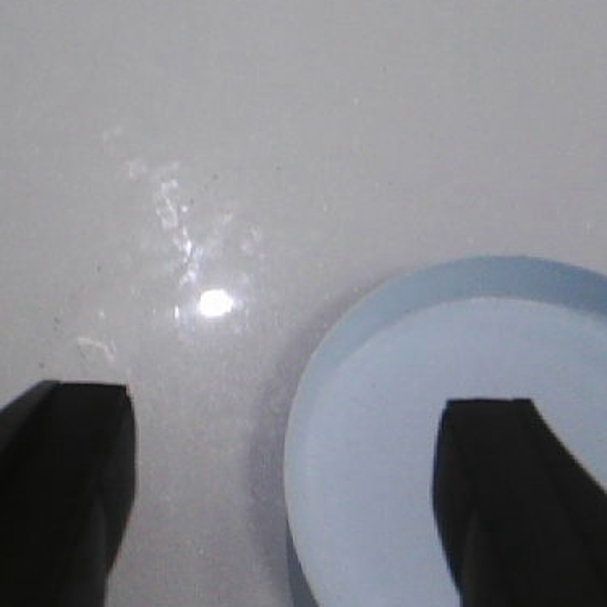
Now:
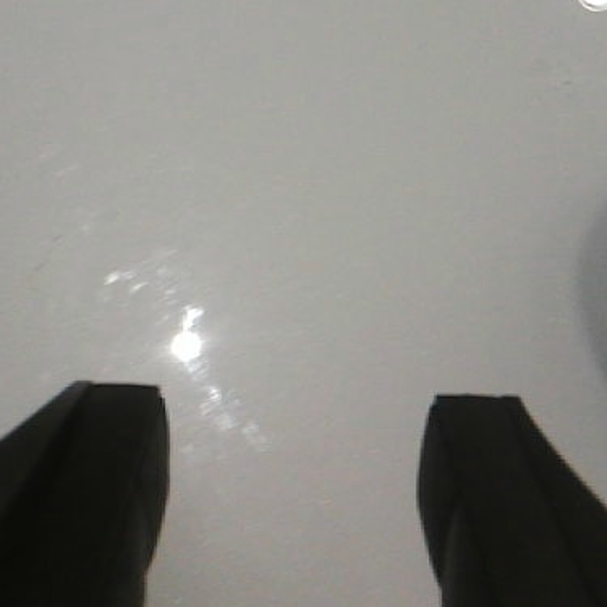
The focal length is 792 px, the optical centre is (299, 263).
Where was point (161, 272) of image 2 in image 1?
[312, 237]
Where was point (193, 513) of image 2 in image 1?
[305, 494]
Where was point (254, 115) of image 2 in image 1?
[435, 100]
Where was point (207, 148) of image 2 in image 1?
[381, 121]
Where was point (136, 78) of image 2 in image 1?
[320, 31]
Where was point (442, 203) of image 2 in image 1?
out of view
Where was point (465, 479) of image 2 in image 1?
on the gripper
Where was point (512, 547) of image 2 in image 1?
on the gripper
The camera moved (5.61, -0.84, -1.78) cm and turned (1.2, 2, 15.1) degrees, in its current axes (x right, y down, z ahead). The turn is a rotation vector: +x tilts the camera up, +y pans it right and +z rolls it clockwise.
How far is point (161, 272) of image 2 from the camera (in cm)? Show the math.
In image 1: (312, 237)
Lens distortion: small
With the camera's turn undone = (312, 237) rotated by (-1.2, -2, -15.1) degrees = (280, 255)
Disparity in x = 280 − 161 = 119 px
Pixels from centre = 280 − 299 = -19 px
Depth = (focal length × move right − pixels from centre × move ahead) / disparity = (792 × 5.61 − (-19) × (-1.78)) / 119 = (4443.12 − 33.82) / 119 = 4409.3 / 119 = 37.1 cm
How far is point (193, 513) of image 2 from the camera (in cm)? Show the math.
In image 1: (305, 494)
Lens distortion: small
With the camera's turn undone = (305, 494) rotated by (-1.2, -2, -15.1) degrees = (340, 506)
Disparity in x = 340 − 193 = 147 px
Pixels from centre = 340 − 299 = 41 px
Depth = (focal length × move right − pixels from centre × move ahead) / disparity = (792 × 5.61 − 41 × (-1.78)) / 147 = (4443.12 − (-72.98)) / 147 = 4516.1 / 147 = 30.7 cm
